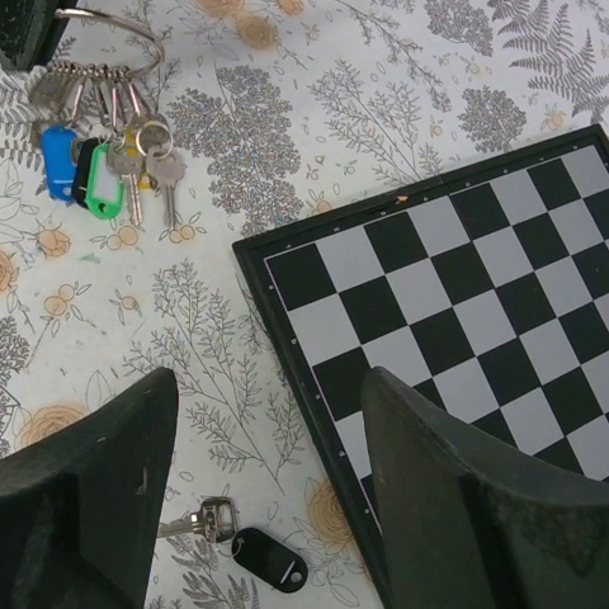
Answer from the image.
The lateral move that lines the hand up with the silver key at [212, 523] is 3.3 centimeters to the left.
For alignment with the chessboard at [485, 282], the direction of travel is right.
Moving straight along its axis, the tool tip reaches the level of the silver key at [212, 523] after 2.5 centimeters.
